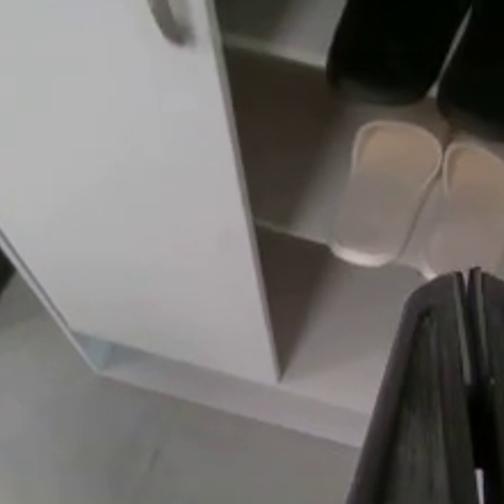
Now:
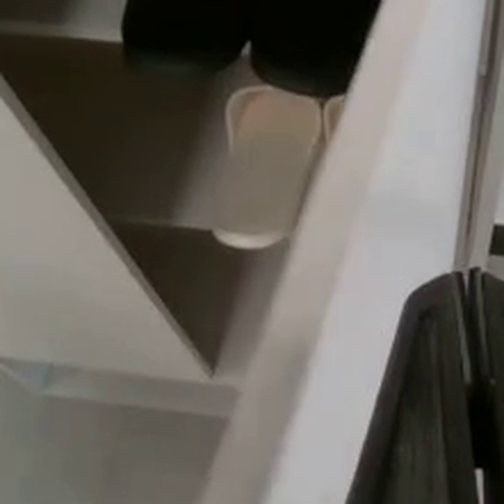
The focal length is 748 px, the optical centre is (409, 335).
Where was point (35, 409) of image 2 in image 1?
[92, 388]
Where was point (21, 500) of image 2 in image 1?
[67, 473]
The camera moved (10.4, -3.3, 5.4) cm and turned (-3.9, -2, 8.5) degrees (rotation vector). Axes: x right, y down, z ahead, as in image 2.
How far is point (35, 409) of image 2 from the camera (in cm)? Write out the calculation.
In image 1: (92, 388)
Lens distortion: small
Corrected for the turn = (92, 388) rotated by (3.9, 2, -8.5) degrees = (131, 380)
Disparity in x = 131 - 35 = 96 px
Pixels from centre = 131 - 409 = -278 px
Depth = (focal length × move right - pixels from centre × move ahead) / disparity = (748 × 10.4 - (-278) × 5.4) / 96 = (7779.2 - (-1501.2)) / 96 = 9280.4 / 96 = 96.7 cm
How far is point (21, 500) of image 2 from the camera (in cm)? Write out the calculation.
In image 1: (67, 473)
Lens distortion: small
Corrected for the turn = (67, 473) rotated by (3.9, 2, -8.5) degrees = (122, 465)
Disparity in x = 122 - 21 = 101 px
Pixels from centre = 122 - 409 = -287 px
Depth = (focal length × move right - pixels from centre × move ahead) / disparity = (748 × 10.4 - (-287) × 5.4) / 101 = (7779.2 - (-1549.8)) / 101 = 9329 / 101 = 92.4 cm
